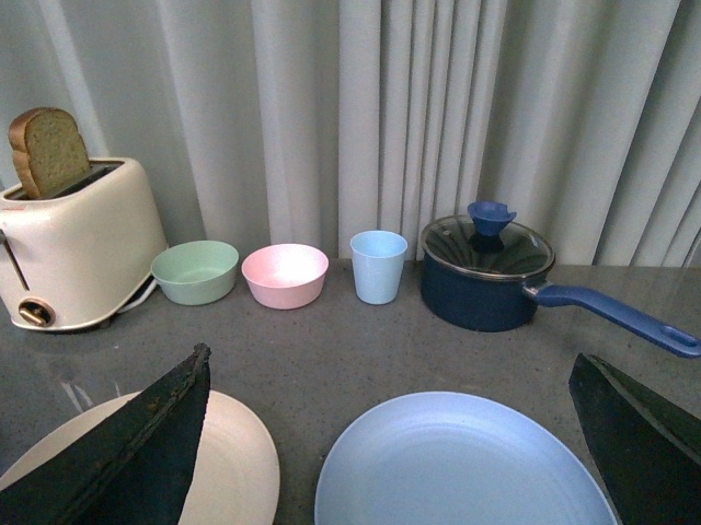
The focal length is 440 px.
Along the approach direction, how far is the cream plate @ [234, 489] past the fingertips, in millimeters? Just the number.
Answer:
136
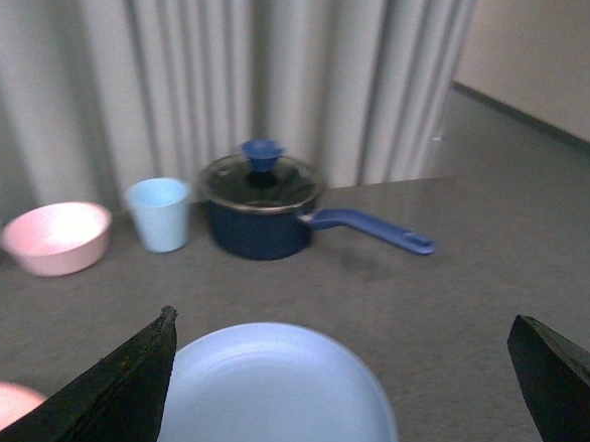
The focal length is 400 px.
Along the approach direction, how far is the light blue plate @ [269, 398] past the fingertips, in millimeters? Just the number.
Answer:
176
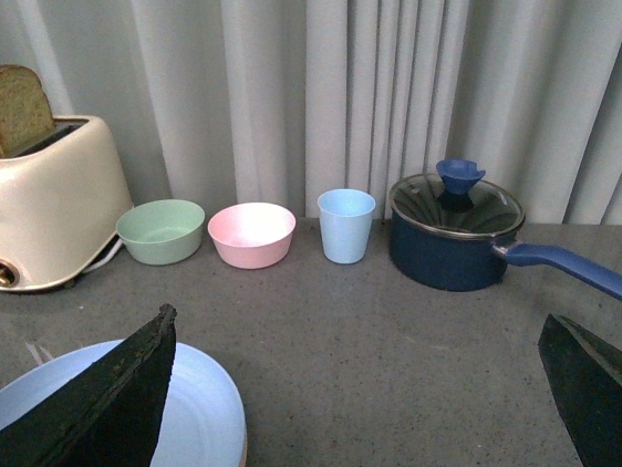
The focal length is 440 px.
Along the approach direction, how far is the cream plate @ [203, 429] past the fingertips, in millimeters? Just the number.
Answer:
151
